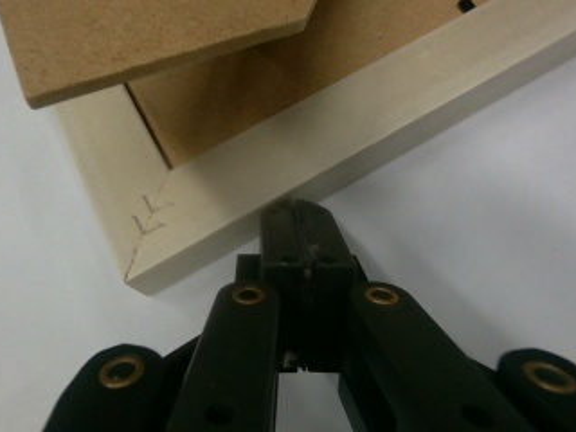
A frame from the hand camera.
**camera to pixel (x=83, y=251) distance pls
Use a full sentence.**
The depth of pixel (x=83, y=251) is 137 millimetres.

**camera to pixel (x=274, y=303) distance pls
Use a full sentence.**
The depth of pixel (x=274, y=303) is 69 millimetres.

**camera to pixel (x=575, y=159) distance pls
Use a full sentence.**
The depth of pixel (x=575, y=159) is 143 millimetres.

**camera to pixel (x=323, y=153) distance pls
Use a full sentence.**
The depth of pixel (x=323, y=153) is 112 millimetres.

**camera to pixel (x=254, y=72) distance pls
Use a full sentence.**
The depth of pixel (x=254, y=72) is 148 millimetres.

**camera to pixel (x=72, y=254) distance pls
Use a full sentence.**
The depth of pixel (x=72, y=254) is 136 millimetres.

